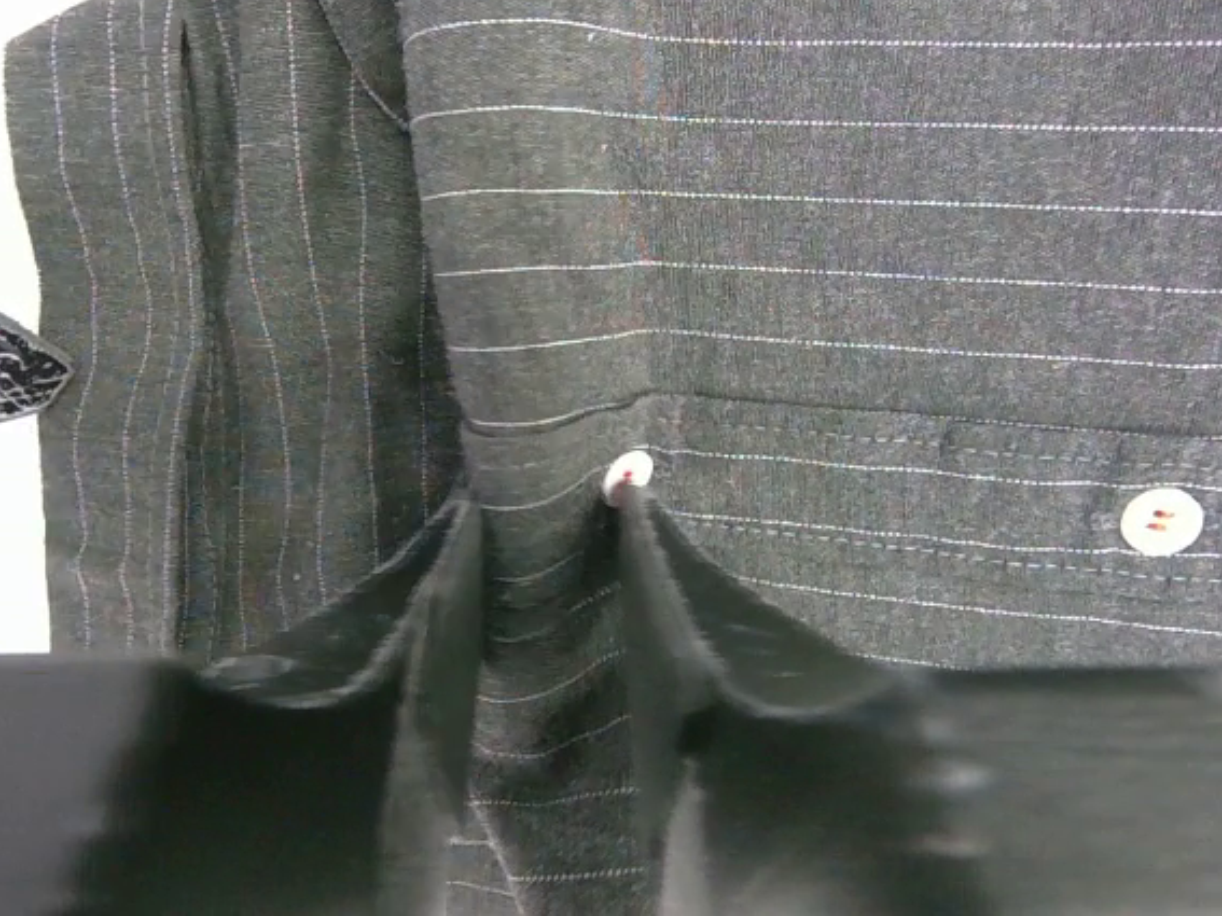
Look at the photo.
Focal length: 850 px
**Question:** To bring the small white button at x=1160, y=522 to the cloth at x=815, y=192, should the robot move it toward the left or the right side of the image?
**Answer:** Left.

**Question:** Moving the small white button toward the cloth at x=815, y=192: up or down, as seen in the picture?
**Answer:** Up.

